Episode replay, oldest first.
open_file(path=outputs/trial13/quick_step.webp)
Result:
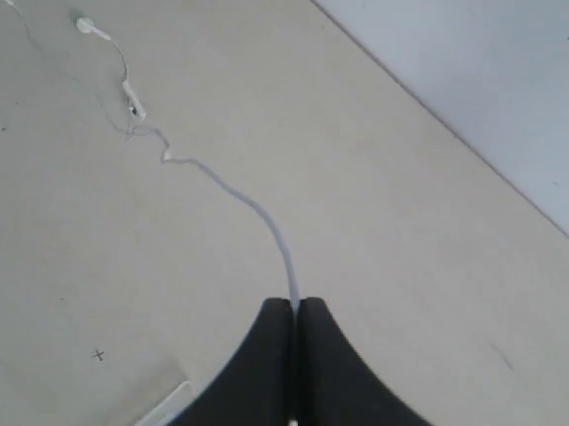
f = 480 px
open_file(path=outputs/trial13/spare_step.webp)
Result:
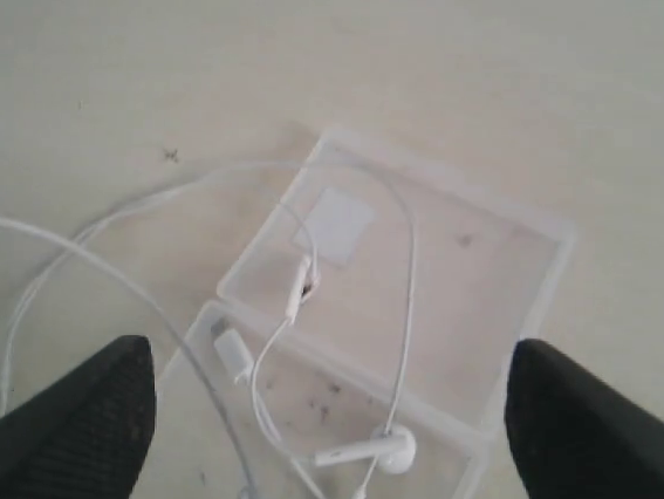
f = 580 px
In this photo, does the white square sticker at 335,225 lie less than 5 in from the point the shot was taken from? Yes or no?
No
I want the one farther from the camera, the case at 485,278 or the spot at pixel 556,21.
spot at pixel 556,21
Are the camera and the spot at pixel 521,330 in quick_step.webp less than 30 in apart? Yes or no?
Yes
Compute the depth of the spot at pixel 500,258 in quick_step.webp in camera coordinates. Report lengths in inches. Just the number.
18.2
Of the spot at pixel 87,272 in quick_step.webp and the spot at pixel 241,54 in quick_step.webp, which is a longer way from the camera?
spot at pixel 241,54 in quick_step.webp
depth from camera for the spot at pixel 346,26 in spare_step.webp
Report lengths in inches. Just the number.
11.5
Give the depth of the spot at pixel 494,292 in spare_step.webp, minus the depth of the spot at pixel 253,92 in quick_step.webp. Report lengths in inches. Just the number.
-9.8
